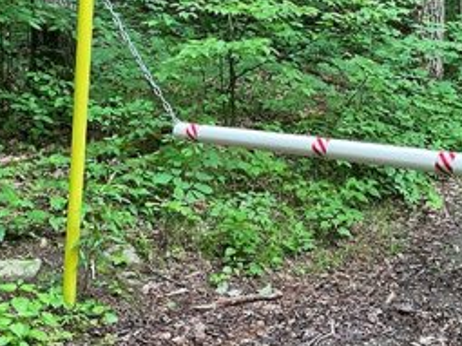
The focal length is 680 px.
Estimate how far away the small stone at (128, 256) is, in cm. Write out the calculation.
Opposite edges: (111, 258), (141, 258)
Actual span ≈ 20.2 cm
Span in the image = 141 - 111 = 30 px
Depth = focal length * actual span / span in the image = 680 * 20.2 / 30 = 457.9 cm
